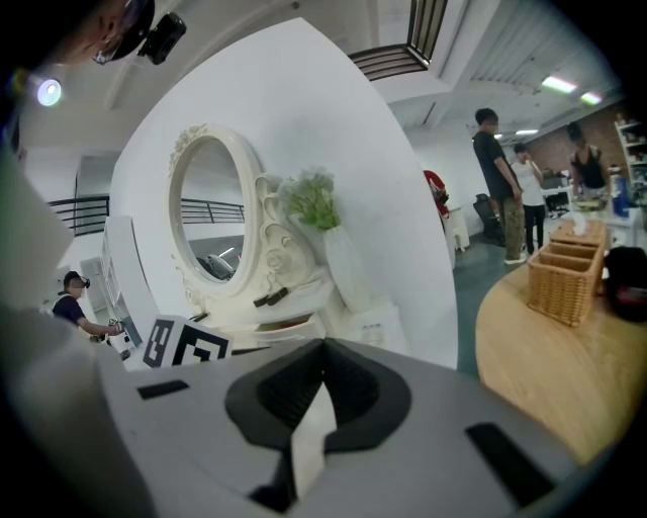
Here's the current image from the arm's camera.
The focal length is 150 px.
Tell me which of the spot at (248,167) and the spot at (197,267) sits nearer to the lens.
spot at (248,167)
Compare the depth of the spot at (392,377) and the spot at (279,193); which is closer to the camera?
spot at (392,377)
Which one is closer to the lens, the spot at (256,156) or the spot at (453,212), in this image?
spot at (256,156)
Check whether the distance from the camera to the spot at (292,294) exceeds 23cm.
Yes
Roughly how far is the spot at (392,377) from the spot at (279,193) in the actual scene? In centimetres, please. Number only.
33.2
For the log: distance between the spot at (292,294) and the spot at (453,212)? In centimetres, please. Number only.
300.9
